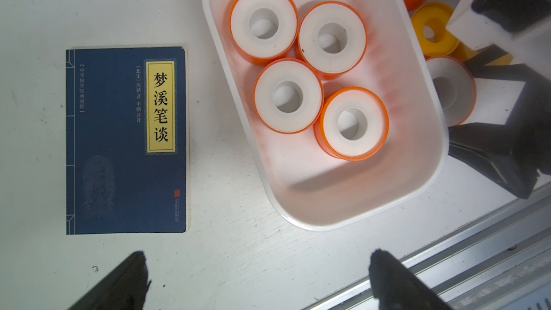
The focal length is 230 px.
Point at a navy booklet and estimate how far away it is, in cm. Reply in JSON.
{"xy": [127, 119], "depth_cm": 24.8}
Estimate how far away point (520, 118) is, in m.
0.158
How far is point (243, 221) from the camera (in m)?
0.257
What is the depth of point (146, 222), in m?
0.243
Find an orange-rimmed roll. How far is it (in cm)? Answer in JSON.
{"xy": [264, 10], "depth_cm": 23.8}
